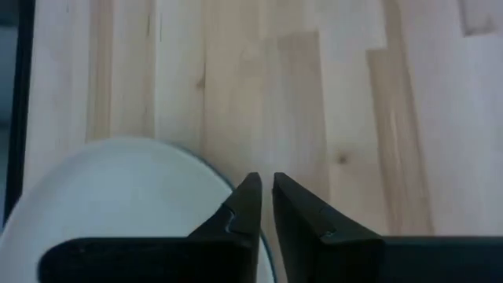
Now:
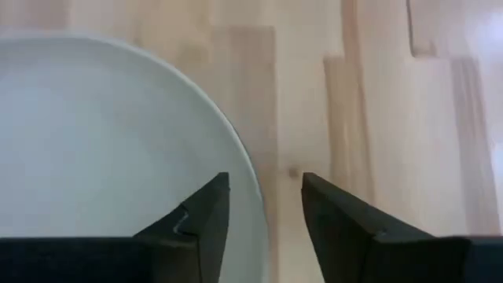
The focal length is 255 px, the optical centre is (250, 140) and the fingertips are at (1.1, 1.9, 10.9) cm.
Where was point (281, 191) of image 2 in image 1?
[332, 178]
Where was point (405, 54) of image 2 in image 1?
[457, 33]
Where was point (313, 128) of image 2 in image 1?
[361, 120]
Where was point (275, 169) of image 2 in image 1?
[325, 160]
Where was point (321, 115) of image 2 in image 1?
[366, 106]
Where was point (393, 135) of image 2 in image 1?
[444, 117]
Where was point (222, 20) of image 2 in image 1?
[271, 30]
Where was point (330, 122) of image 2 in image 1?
[376, 112]
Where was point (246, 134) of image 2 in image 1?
[298, 134]
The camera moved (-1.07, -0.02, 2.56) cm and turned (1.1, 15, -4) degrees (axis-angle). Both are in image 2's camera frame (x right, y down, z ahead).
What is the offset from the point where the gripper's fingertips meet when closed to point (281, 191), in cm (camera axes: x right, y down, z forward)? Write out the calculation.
Same point in image 1: (332, 178)
Lens distortion: small
With the camera's turn undone = (332, 178) rotated by (-1.1, -15, 4) degrees = (260, 184)
Shift in x = 260 - 281 = -21 px
Pixels from centre = 260 - 250 = 10 px
Depth = (focal length * move right - pixels from centre * move ahead) / shift = (255 * (-1.07) - 10 * 2.56) / (-21) = (-272.85 - 25.6) / (-21) = -298.45 / (-21) = 14.2 cm
Right of the camera = (x - centre x) * depth / focal length = (281 - 250) * 14.2 / 255 = 1.7 cm
Down from the camera = (y - centre y) * depth / focal length = (191 - 140) * 14.2 / 255 = 2.8 cm
From the fingertips = (right, down, depth) - fingertips = (1.7, 2.8, 14.2) - (1.1, 1.9, 10.9) = (0.6, 0.9, 3.3) cm
Between the fingers? no
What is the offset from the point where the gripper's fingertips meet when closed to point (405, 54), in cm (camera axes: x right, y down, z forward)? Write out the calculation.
Same point in image 1: (457, 33)
Lens distortion: small
With the camera's turn undone = (457, 33) rotated by (-1.1, -15, 4) degrees = (368, 65)
Shift in x = 368 - 405 = -37 px
Pixels from centre = 368 - 250 = 118 px
Depth = (focal length * move right - pixels from centre * move ahead) / shift = (255 * (-1.07) - 118 * 2.56) / (-37) = (-272.85 - 302.08) / (-37) = -574.93 / (-37) = 15.5 cm
Right of the camera = (x - centre x) * depth / focal length = (405 - 250) * 15.5 / 255 = 9.4 cm
Down from the camera = (y - centre y) * depth / focal length = (54 - 140) * 15.5 / 255 = -5.2 cm
From the fingertips = (right, down, depth) - fingertips = (9.4, -5.2, 15.5) - (1.1, 1.9, 10.9) = (8.3, -7.1, 4.6) cm
Between the fingers? no
